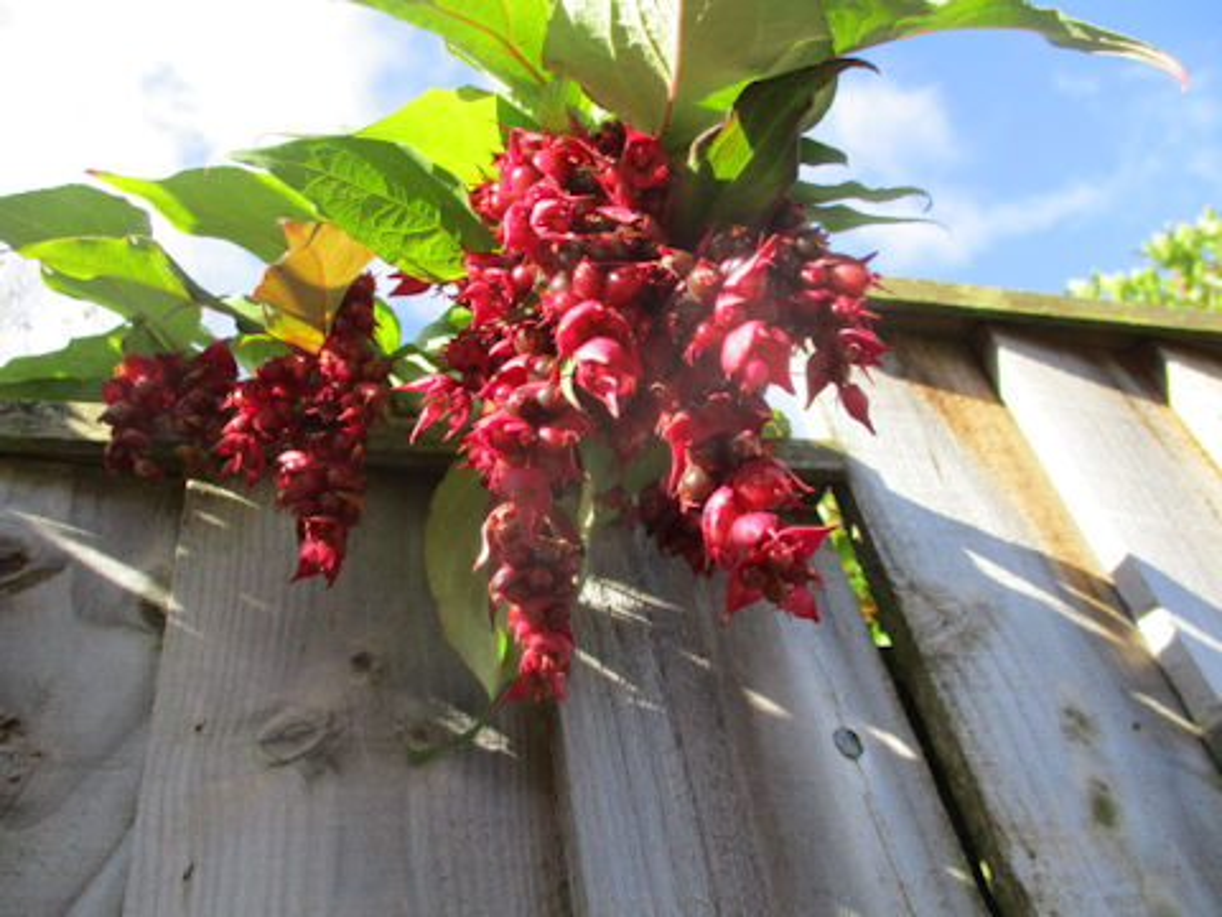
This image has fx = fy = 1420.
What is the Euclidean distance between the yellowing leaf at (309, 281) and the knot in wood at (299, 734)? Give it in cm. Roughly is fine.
15 cm
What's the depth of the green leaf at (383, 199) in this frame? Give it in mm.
459 mm
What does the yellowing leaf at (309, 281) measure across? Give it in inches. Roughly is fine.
1 in
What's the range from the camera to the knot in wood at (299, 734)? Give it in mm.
444 mm
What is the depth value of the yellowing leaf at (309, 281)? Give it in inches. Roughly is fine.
18 in
